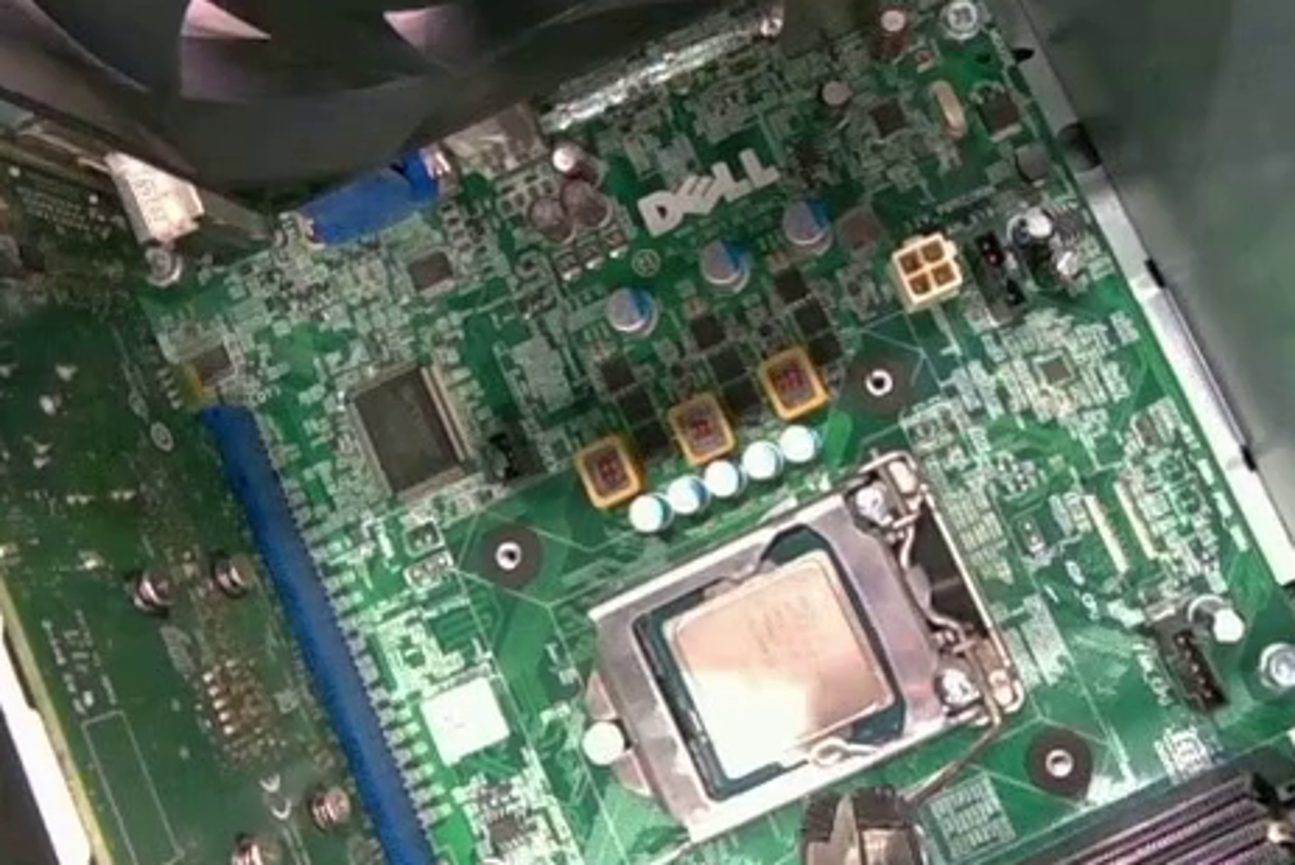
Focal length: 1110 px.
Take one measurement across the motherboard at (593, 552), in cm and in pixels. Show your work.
Physical size: about 18.3 cm
Edges: (18, 655), (1202, 444)
Size in pixels = sqrt((1202 - 18)^2 + (655 - 444)^2) = 1203 px
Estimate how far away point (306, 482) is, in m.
0.205
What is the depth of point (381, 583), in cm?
20.3
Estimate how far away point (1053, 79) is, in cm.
21.6
